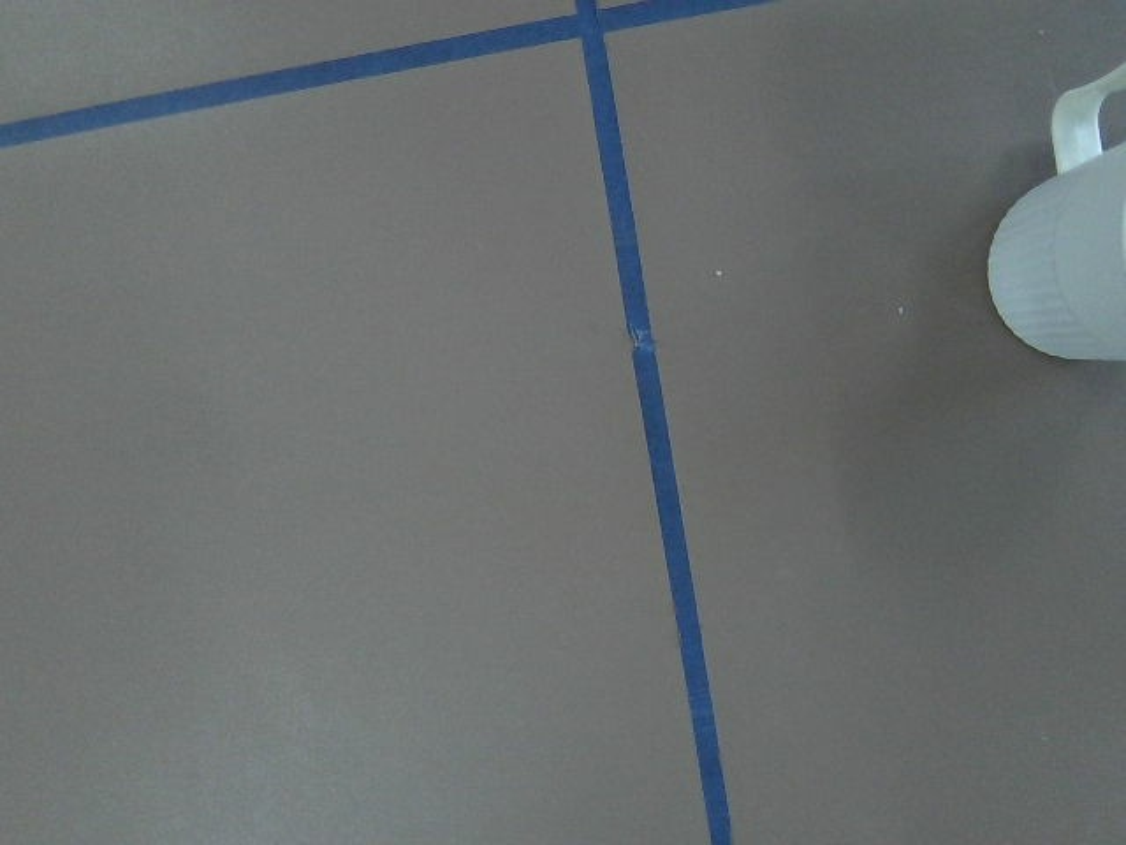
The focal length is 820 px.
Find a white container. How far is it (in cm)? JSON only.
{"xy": [1058, 256], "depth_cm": 29.3}
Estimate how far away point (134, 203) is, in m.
0.359
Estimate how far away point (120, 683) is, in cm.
37.1
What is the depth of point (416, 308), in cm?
35.7
